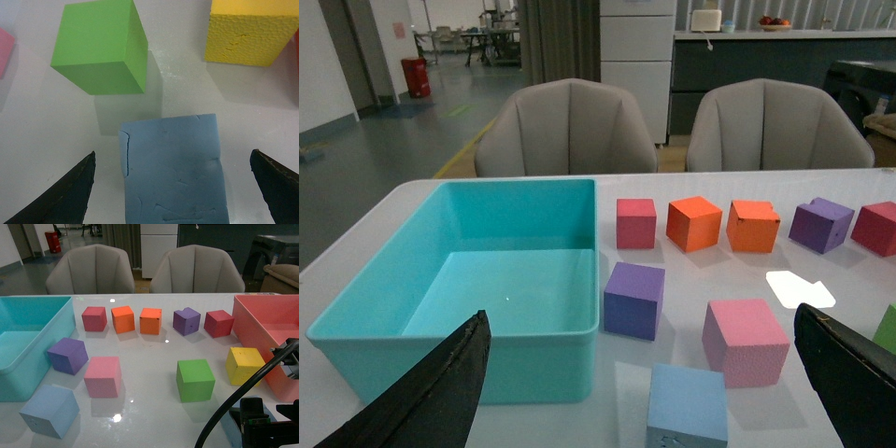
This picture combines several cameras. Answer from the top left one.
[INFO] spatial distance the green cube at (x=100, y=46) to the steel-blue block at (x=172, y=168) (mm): 102
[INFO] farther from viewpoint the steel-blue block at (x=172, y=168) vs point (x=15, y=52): point (x=15, y=52)
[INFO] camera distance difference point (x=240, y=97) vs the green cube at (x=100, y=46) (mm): 37
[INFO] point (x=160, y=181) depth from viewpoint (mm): 105
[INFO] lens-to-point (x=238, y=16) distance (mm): 129
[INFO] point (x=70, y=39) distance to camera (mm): 148
